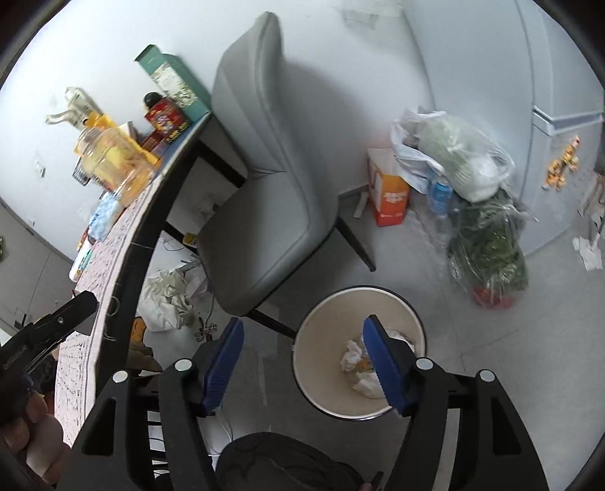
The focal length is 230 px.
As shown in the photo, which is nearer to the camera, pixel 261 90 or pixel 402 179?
pixel 261 90

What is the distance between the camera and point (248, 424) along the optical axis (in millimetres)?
786

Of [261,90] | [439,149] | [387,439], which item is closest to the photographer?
[261,90]

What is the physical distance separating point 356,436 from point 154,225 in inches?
32.49

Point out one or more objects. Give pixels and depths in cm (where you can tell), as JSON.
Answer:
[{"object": "grey chair", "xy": [272, 162]}, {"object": "orange carton", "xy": [390, 196], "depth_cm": 79.5}]

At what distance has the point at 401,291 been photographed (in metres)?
0.79

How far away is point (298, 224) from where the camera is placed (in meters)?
0.55

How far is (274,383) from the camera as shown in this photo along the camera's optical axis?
84.5 centimetres

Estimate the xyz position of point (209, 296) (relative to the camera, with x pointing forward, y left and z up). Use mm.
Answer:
(1271, 544, -219)

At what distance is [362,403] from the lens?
406 mm

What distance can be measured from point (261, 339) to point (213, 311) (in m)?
0.39

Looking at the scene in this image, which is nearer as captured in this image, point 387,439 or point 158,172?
point 158,172

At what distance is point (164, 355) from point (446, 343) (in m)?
1.51

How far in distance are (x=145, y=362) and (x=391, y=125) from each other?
1465 millimetres

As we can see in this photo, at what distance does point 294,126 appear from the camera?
36.5 cm

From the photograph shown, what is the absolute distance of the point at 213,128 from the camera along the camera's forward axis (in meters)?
0.69

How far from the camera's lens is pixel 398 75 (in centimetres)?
57.6

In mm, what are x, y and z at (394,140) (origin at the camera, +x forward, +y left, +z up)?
(636, -297, 383)
